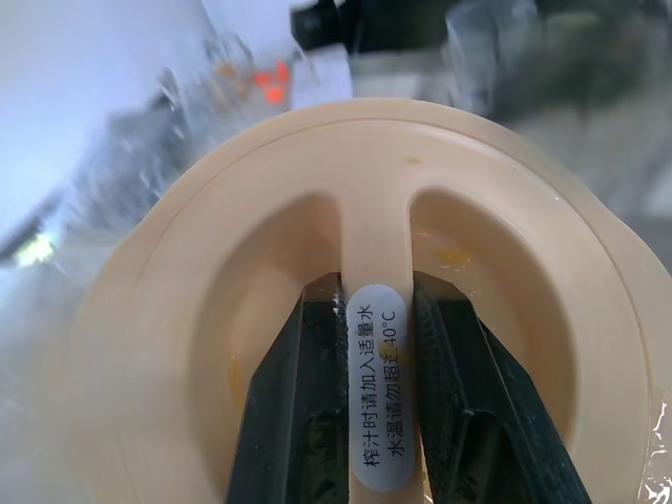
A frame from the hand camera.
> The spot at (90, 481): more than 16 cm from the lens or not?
No.
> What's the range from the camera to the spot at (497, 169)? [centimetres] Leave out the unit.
10.8
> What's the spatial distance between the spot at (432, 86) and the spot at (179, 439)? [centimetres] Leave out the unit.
61.1
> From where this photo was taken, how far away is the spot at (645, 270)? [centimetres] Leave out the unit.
9.7
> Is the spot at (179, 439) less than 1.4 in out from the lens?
No.
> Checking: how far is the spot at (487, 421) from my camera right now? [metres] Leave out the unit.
0.060
